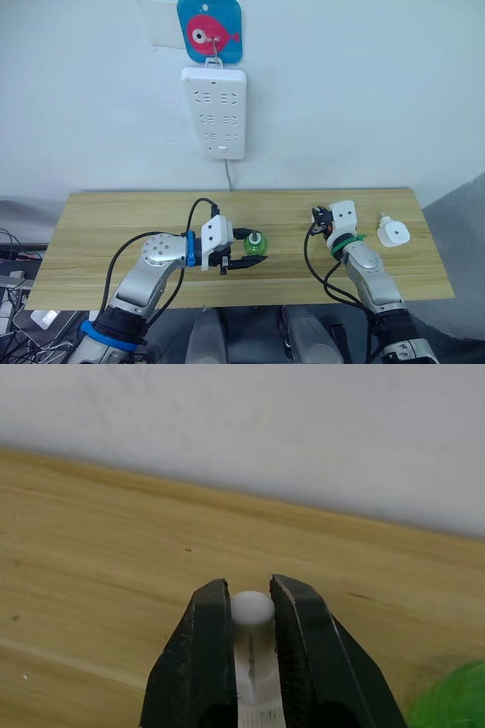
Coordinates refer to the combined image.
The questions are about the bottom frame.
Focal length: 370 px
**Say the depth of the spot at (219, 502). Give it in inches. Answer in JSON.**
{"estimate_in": 6.8}

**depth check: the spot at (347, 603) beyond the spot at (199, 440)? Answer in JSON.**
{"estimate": false}

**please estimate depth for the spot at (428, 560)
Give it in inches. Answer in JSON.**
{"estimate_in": 6.3}

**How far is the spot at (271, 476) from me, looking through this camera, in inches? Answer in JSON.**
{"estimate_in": 7.0}

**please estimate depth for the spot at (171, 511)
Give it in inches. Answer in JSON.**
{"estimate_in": 6.6}

